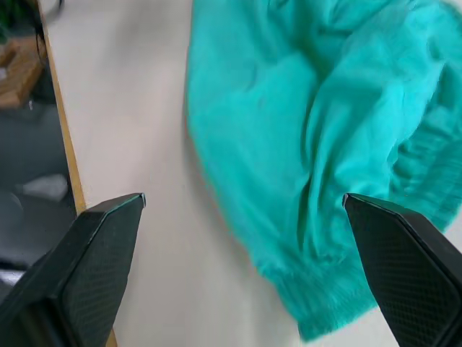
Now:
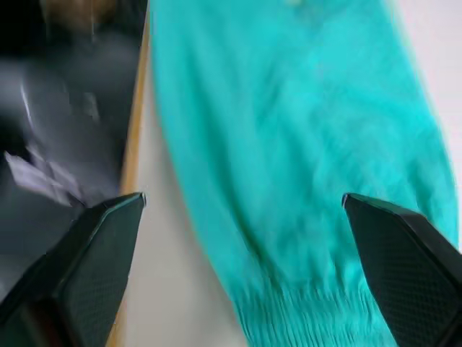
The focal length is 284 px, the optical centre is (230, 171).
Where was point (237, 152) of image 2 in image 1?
moved
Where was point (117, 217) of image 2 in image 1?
on the gripper
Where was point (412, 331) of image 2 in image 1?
on the gripper
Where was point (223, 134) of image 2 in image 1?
moved
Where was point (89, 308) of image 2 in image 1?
on the gripper
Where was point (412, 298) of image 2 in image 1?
on the gripper
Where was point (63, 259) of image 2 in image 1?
on the gripper
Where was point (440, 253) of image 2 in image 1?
on the gripper
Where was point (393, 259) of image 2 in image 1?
on the gripper
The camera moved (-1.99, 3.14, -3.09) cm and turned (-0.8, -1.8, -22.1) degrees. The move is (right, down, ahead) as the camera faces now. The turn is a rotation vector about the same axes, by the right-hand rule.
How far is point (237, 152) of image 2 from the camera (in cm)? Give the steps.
Same point in image 1: it moved, so can't triangulate
Depth by eye ≈ 16.7 cm
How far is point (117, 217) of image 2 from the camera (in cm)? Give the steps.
Same point in image 1: it moves with the camera, so can't triangulate
Depth by eye ≈ 8.0 cm
